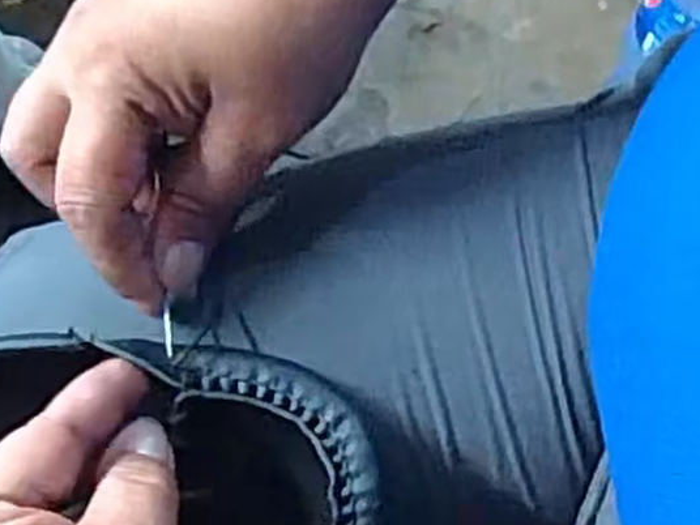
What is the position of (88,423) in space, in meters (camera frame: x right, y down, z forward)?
(-0.069, 0.043, 0.268)

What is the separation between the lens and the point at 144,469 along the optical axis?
0.267 m

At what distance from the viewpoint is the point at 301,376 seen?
306mm

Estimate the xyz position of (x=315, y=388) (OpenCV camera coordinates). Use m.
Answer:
(-0.010, 0.038, 0.303)

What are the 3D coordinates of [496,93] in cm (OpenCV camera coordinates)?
(11.8, -13.4, 83.6)

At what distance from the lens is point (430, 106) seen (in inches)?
32.38

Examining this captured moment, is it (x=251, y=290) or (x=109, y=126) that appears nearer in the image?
(x=109, y=126)

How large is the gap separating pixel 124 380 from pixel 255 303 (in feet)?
0.172

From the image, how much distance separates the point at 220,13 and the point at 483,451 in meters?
0.155

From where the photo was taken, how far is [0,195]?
814 mm

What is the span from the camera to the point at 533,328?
326 millimetres

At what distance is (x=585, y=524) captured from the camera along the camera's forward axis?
0.332 metres

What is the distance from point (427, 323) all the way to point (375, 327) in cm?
1.7

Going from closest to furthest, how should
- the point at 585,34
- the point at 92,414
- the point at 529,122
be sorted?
1. the point at 92,414
2. the point at 529,122
3. the point at 585,34

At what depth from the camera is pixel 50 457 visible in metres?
0.254

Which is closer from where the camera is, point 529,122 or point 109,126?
point 109,126

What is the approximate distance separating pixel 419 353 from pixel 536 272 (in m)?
0.045

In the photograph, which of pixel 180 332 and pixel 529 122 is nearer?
pixel 180 332

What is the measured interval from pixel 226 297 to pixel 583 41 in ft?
2.009

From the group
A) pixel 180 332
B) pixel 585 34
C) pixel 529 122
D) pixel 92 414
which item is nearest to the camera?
pixel 92 414

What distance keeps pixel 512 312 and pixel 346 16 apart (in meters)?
0.106

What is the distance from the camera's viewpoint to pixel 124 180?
0.279 metres

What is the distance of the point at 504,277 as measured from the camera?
32.8 cm
